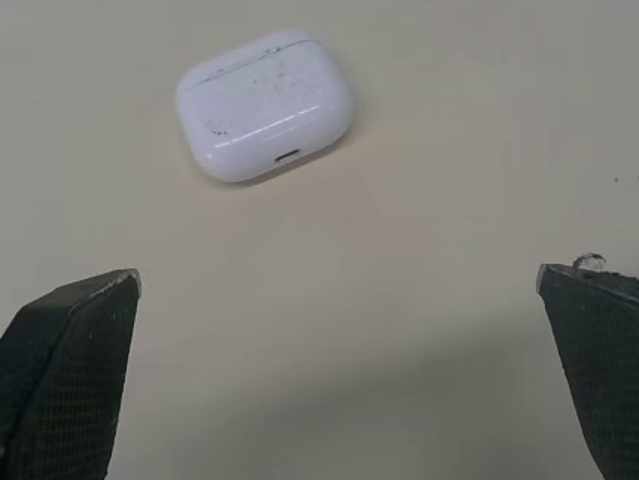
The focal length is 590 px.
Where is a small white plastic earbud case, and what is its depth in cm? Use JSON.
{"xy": [268, 105], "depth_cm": 17.0}
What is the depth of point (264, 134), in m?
0.168
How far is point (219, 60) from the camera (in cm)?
18.1
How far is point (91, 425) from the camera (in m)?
0.076
